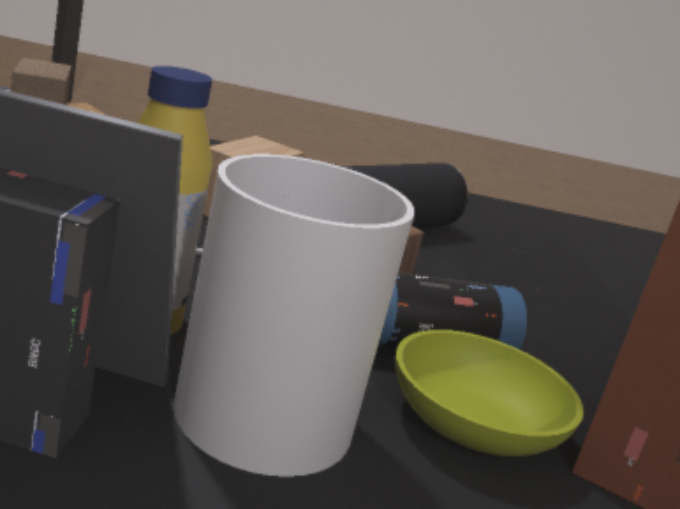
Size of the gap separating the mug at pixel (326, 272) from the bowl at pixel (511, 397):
0.022m
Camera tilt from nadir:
69°
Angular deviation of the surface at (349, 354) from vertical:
0°
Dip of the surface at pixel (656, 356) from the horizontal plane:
90°
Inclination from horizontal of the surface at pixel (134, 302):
70°
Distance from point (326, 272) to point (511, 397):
0.174m
